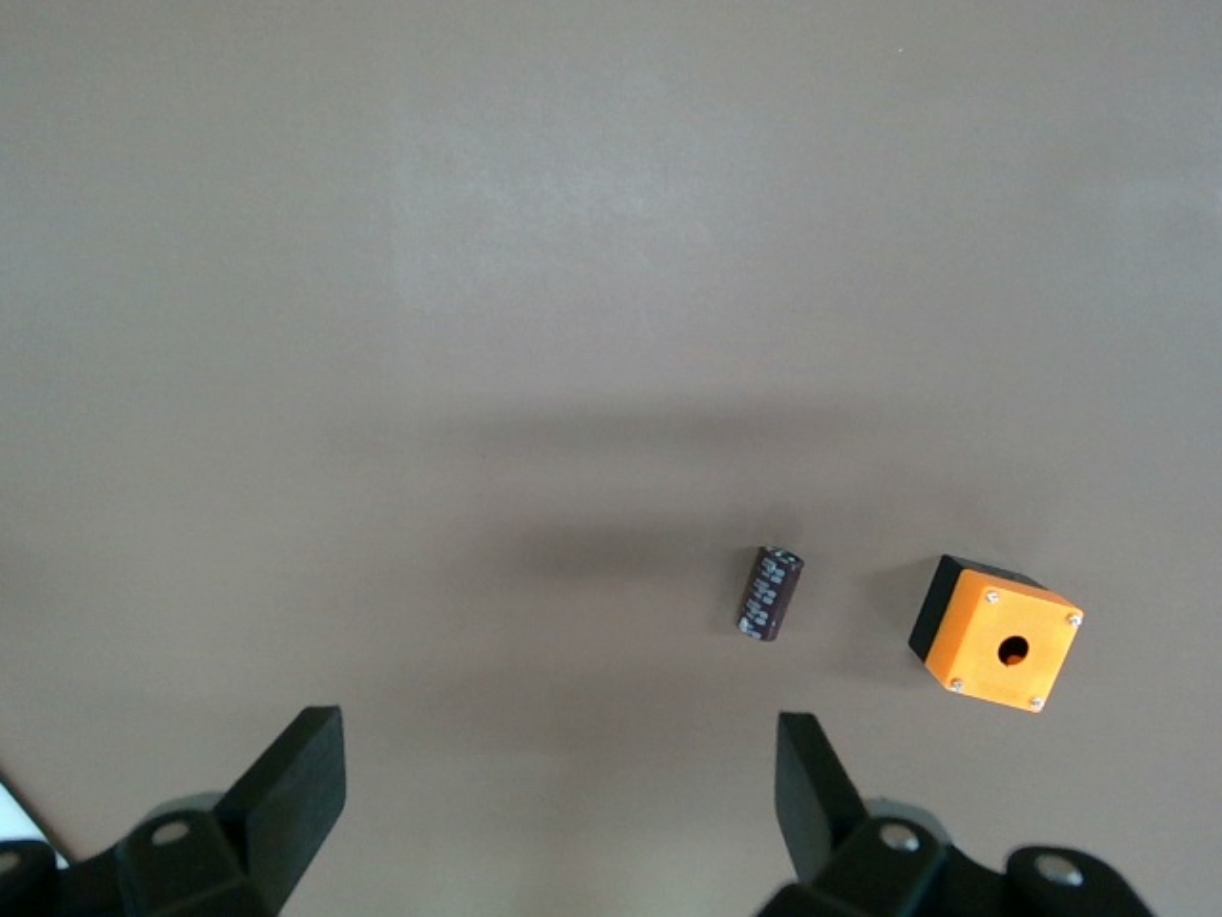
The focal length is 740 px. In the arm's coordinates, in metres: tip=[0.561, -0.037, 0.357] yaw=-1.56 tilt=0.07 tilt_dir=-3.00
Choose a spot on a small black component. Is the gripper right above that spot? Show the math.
Small black component: at (778, 568)
Spot straight below the gripper: (590, 452)
Error right in the image: about 0.130 m
Error up in the image: about -0.081 m
Image right, in the arm's axes = (cos(yaw), sin(yaw)) = (cos(-1.56), sin(-1.56)) = (0.011, -1.000)
Image up, in the arm's axes = (-sin(yaw), cos(yaw)) = (1.000, 0.011)
Move = error right * image right + error up * image up = 0.130 * (0.011, -1.000) + (-0.081) * (1.000, 0.011) = (-0.080, -0.131) m
New position = tip + move = (0.561, -0.037) + (-0.080, -0.131) = (0.481, -0.168) m
Distance to move = sqrt((-0.080)^2 + (-0.131)^2) = 0.153 m
Lined up (within 0.02 m)? 0.153 >= 0.02, so no
